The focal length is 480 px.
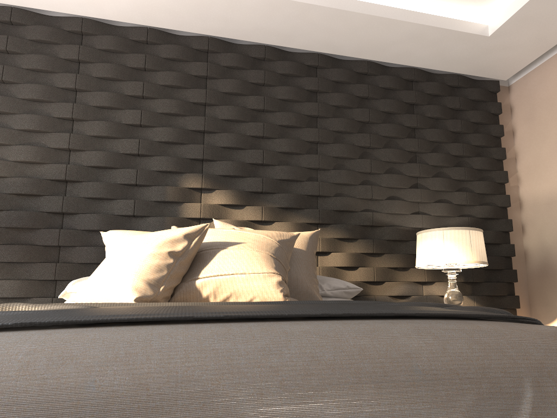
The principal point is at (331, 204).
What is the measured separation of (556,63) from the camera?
3.65 m

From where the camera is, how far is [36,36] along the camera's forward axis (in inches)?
119

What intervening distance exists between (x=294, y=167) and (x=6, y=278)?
1841 millimetres

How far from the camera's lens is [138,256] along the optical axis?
194 centimetres

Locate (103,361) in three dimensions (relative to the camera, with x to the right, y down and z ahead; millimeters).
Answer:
(-437, 301, 916)

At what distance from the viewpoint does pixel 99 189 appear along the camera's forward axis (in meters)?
2.94

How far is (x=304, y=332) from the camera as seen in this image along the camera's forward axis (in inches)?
43.7

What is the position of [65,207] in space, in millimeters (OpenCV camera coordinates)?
(-1588, 17, 2862)

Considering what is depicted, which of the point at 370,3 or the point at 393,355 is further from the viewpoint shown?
the point at 370,3

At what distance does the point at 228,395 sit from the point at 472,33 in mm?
3155

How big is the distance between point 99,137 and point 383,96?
6.68 ft

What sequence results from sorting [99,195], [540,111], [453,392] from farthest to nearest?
[540,111] → [99,195] → [453,392]

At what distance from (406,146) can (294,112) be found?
898mm

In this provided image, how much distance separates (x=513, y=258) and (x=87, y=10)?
3544 mm

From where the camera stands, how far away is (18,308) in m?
1.45

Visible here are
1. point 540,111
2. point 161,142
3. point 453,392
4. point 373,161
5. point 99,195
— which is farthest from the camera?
point 540,111

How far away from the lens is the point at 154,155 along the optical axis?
3.10m

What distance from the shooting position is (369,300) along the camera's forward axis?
3.32 meters

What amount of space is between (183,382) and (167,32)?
2955mm

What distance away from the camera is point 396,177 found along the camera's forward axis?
357 centimetres

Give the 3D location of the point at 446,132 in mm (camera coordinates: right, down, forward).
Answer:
(915, -569, 3799)

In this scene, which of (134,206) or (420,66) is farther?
(420,66)

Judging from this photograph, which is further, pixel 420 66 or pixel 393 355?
pixel 420 66
